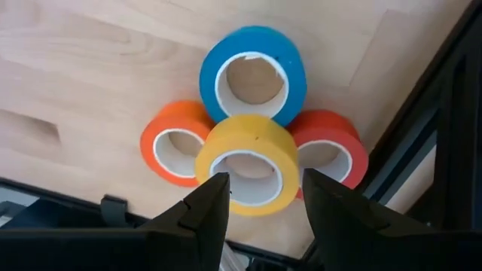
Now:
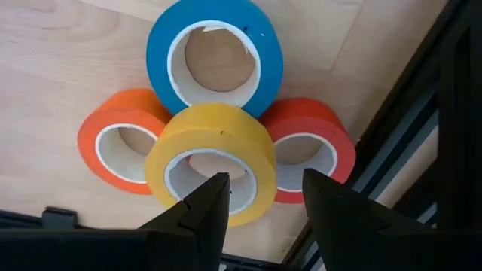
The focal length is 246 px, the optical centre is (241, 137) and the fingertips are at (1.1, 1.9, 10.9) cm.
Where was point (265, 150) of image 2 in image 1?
[290, 154]
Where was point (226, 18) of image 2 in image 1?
[263, 50]
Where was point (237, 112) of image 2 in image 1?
[268, 122]
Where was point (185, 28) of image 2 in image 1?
[231, 57]
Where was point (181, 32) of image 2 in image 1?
[227, 60]
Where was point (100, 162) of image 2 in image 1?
[156, 160]
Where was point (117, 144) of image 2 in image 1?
[167, 145]
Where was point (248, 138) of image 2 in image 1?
[277, 143]
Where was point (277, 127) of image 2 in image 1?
[301, 134]
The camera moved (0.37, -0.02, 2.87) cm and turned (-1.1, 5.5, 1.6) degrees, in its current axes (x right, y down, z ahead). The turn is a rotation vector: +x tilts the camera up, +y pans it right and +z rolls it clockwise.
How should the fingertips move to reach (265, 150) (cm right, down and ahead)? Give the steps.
Same point in image 1: (290, 154)
Lens distortion: small
Corrected for the turn = (290, 154) rotated by (1.1, -5.5, -1.6) degrees = (266, 148)
Parallax in y = 148 − 150 = -2 px, too small to triangulate
Depth by eye ≈ 10.5 cm
Right of the camera = (x − centre x) × depth ÷ focal length = (265 − 241) × 10.5 ÷ 246 = 1.0 cm
Down from the camera = (y − centre y) × depth ÷ focal length = (150 − 137) × 10.5 ÷ 246 = 0.6 cm
Offset = (right, down, depth) − fingertips = (1.0, 0.6, 10.5) − (1.1, 1.9, 10.9) = (-0.1, -1.3, -0.4) cm
If I closed now, would that point be between the fingertips? maybe
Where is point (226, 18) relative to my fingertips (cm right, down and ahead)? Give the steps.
Same point in image 1: (263, 50)
Lens distortion: small
Corrected for the turn = (263, 50) rotated by (1.1, -5.5, -1.6) degrees = (237, 45)
Parallax in y = 45 − 18 = 27 px
Pixels from centre = 45 − 137 = -92 px
Depth = (focal length × move down − pixels from centre × move ahead) ÷ parallax = (246 × (-0.02) − (-92) × 2.87) ÷ 27 = (-4.92 − (-264.04)) ÷ 27 = 259.12 ÷ 27 = 9.6 cm
Right of the camera = (x − centre x) × depth ÷ focal length = (226 − 241) × 9.6 ÷ 246 = -0.6 cm
Down from the camera = (y − centre y) × depth ÷ focal length = (18 − 137) × 9.6 ÷ 246 = -4.6 cm
Offset = (right, down, depth) − fingertips = (-0.6, -4.6, 9.6) − (1.1, 1.9, 10.9) = (-1.7, -6.5, -1.3) cm
If I closed now, would that point be between the fingertips? no
